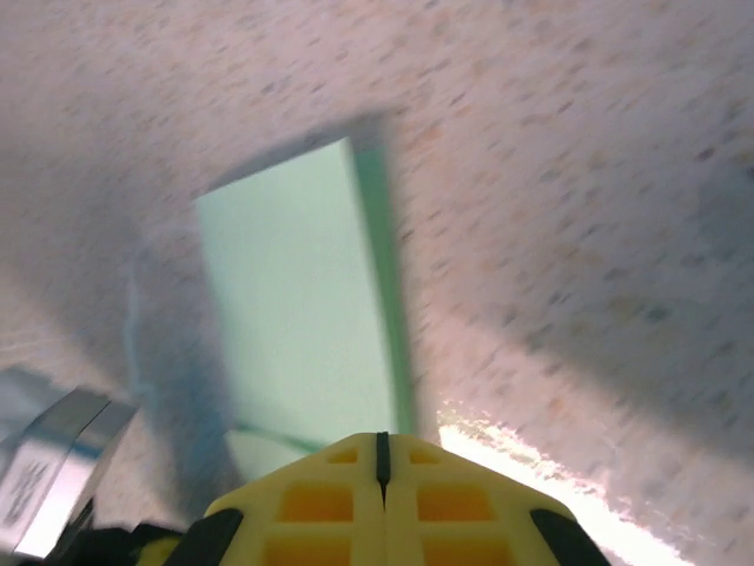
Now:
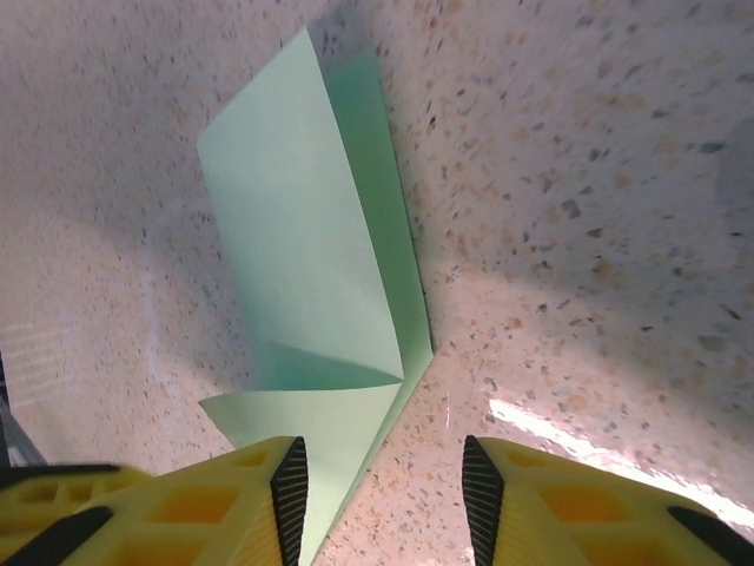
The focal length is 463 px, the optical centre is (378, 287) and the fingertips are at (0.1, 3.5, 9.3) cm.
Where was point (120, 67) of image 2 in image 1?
[111, 117]
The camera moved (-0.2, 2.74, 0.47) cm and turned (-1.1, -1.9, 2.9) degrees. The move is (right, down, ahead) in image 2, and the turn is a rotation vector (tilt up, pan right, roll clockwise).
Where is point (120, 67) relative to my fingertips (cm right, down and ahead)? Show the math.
Same point in image 1: (111, 117)
Lens distortion: small
Without the rotation = (111, 117) rotated by (1.1, 1.9, -2.9) degrees = (121, 123)
Disparity in y = 123 - 67 = 56 px
Pixels from centre = 123 - 287 = -164 px
Depth = (focal length * move down - pixels from centre * move ahead) / disparity = (463 * 2.74 - (-164) * 0.47) / 56 = (1268.62 - (-77.08)) / 56 = 1345.7 / 56 = 24.0 cm
Right of the camera: about -13.5 cm
Down from the camera: about -11.6 cm
Offset = (right, down, depth) - fingertips = (-13.5, -11.6, 24.0) - (0.1, 3.5, 9.3) = (-13.6, -15.1, 14.7) cm
Between the fingers? no
